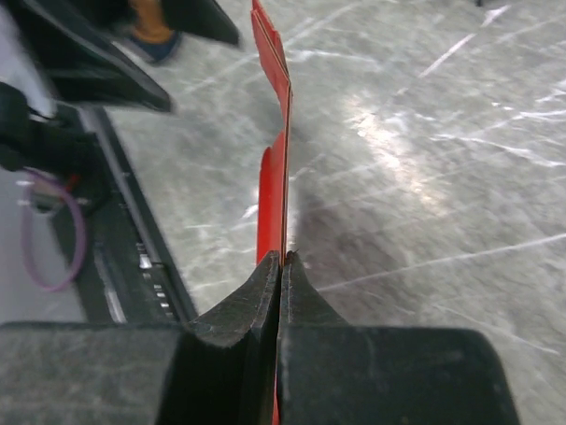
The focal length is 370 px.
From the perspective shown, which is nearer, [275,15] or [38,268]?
[275,15]

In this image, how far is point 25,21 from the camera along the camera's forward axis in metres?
0.21

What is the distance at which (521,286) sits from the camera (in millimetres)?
284

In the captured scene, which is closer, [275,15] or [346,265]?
[346,265]

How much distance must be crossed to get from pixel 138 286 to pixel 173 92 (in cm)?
25.4

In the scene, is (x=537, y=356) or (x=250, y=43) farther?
(x=250, y=43)

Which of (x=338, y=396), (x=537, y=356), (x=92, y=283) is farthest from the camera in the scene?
(x=92, y=283)

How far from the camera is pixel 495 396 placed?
29 millimetres

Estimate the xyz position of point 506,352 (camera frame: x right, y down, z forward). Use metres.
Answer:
(0.176, 0.110, 0.280)

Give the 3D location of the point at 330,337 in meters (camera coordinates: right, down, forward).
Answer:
(0.004, 0.011, 0.032)

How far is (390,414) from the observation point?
0.093 feet

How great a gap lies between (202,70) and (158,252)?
23.7 cm

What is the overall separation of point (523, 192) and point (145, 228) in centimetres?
41.0

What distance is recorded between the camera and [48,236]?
1.754 ft

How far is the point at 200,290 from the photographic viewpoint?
411mm

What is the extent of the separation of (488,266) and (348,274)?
0.12 metres

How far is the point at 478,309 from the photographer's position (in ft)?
0.96

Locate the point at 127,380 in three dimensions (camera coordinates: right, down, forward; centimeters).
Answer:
(-1.3, 1.4, 3.1)

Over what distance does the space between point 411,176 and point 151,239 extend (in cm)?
31.2

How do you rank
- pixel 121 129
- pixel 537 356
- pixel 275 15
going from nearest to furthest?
pixel 537 356, pixel 275 15, pixel 121 129

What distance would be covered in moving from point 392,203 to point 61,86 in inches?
10.88

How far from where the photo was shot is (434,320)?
0.30 metres

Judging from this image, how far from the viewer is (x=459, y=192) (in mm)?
317
